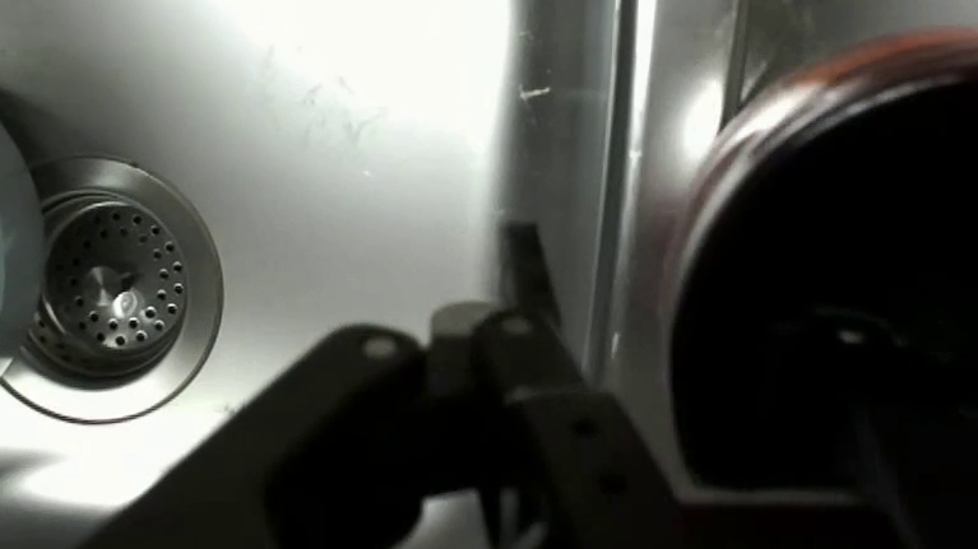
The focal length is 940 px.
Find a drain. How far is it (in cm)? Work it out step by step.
Location: (130, 305)
Edge pixels: (99, 421), (138, 168)
Size in the image = sqrt((138 - 99)**2 + (421 - 168)**2) = 256 px
Physical size ~ 11.5 cm
Depth = focal length * physical size / size in the image = 940 * 11.5 / 256 = 42.2 cm
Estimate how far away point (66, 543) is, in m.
0.416
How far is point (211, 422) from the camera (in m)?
0.414
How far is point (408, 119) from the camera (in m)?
0.394
